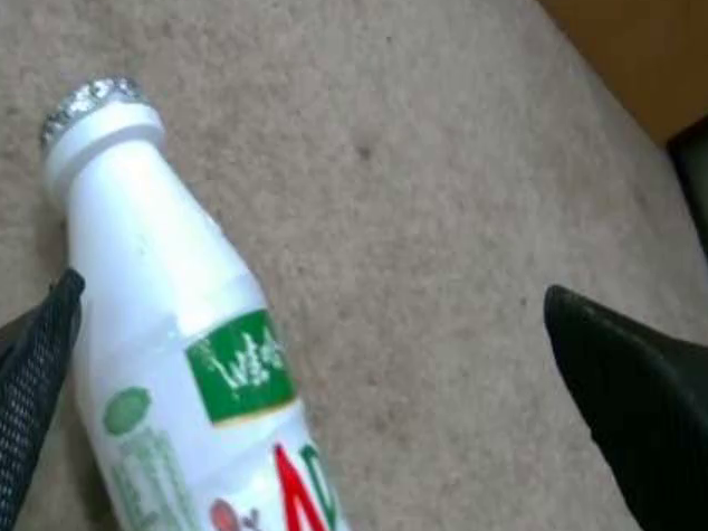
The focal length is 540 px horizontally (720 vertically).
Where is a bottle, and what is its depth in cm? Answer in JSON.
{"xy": [225, 500], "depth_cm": 11.9}
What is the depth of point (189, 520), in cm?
12.0
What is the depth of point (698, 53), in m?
0.560
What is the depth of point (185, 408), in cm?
12.1
